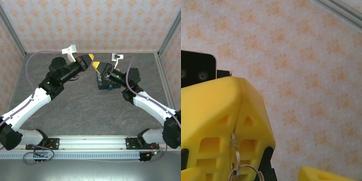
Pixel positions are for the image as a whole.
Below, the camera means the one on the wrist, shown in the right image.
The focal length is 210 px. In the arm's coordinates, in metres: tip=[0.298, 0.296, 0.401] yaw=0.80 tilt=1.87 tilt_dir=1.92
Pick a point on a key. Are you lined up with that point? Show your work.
Key: pixel (237, 159)
Where the gripper would land if it went straight down: (252, 176)
Error right in the picture: about 0.000 m
Error up in the picture: about 0.011 m
Picture right, in the arm's axes = (cos(yaw), sin(yaw)) = (cos(0.80), sin(0.80)) = (0.697, 0.717)
Picture up, in the arm's axes = (-sin(yaw), cos(yaw)) = (-0.717, 0.697)
Move = error right * picture right + error up * picture up = 0.000 * (0.697, 0.717) + 0.011 * (-0.717, 0.697) = (-0.008, 0.008) m
Goal = tip + move = (0.298, 0.296) + (-0.008, 0.008) = (0.290, 0.304) m
Distance to move = sqrt((-0.008)^2 + 0.008^2) = 0.011 m
Lined up (within 0.02 m)? 0.011 < 0.02, so yes
